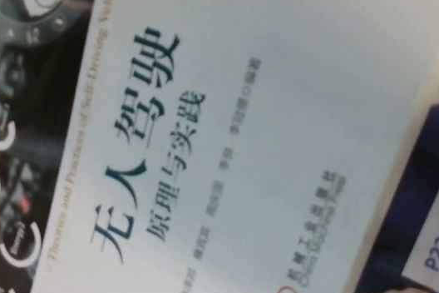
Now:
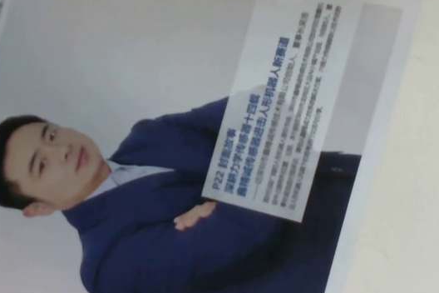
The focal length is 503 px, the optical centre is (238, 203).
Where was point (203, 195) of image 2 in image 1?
[405, 274]
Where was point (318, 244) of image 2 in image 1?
out of view
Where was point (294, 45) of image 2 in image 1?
out of view
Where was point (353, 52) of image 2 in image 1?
out of view
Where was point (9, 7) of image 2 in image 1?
out of view
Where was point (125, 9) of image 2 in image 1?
out of view
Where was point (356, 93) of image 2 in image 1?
out of view
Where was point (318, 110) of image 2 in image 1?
out of view
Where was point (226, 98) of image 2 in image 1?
out of view
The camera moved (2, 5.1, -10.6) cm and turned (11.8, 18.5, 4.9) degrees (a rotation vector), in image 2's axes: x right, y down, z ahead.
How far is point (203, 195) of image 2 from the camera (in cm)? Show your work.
In image 1: (405, 274)
Lens distortion: small
With the camera's turn undone = (405, 274) rotated by (-11.8, -18.5, -4.9) degrees = (250, 370)
Disparity in y = 370 − 195 = 175 px
Pixels from centre = 370 − 203 = 167 px
Depth = (focal length × move down − pixels from centre × move ahead) / disparity = (503 × 5.1 − 167 × (-10.6)) / 175 = (2565.3 − (-1770.2)) / 175 = 4335.5 / 175 = 24.8 cm
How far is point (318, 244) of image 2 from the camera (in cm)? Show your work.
In image 1: out of view, so can't triangulate
Depth ≈ 23.5 cm
